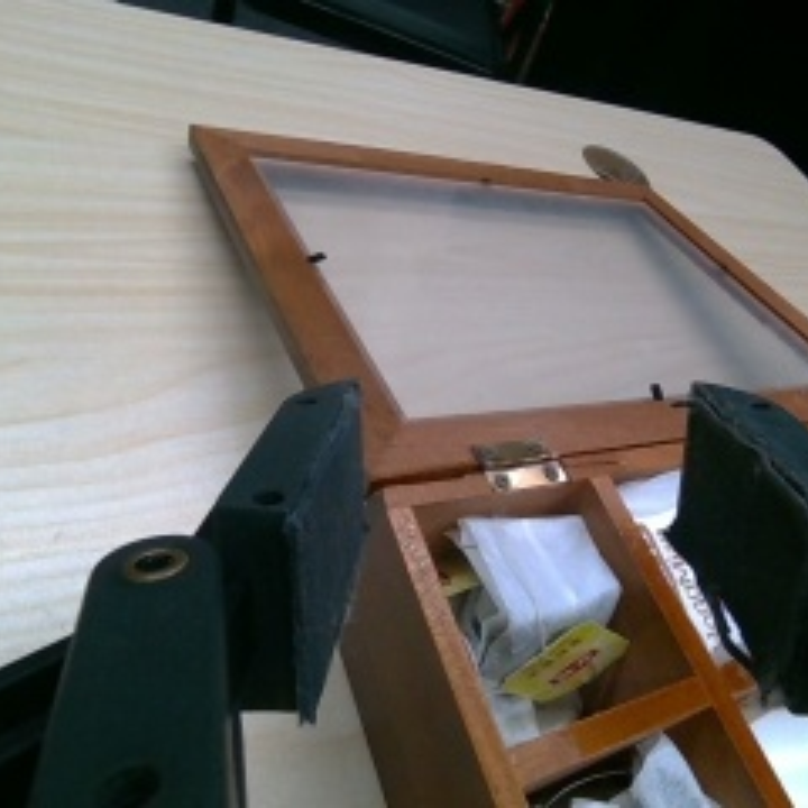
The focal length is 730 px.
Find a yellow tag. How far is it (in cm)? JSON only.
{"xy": [587, 648], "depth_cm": 17.7}
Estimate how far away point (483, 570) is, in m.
0.17
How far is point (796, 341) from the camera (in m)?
0.33
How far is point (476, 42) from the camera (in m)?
1.06
